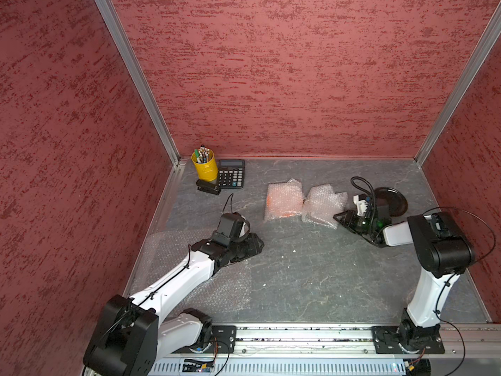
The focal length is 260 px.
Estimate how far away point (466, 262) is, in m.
0.530
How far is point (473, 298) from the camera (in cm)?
84.1
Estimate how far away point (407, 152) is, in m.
1.248
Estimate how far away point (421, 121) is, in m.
1.106
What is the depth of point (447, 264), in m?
0.523
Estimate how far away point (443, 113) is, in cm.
104.3
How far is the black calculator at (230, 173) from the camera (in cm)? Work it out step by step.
Edges: (216, 173), (244, 173)
Physical span ≈ 12.6 cm
Span in pixels = 244 - 216 = 28 px
Distance from the camera = focal length · physical span / span in pixels = 260 · 12.6 / 28 = 117.0 cm
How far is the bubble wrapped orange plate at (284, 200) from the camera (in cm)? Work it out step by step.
Edges: (266, 200), (303, 200)
Physical span ≈ 15.1 cm
Span in pixels = 303 - 266 = 37 px
Distance from the camera = focal length · physical span / span in pixels = 260 · 15.1 / 37 = 106.1 cm
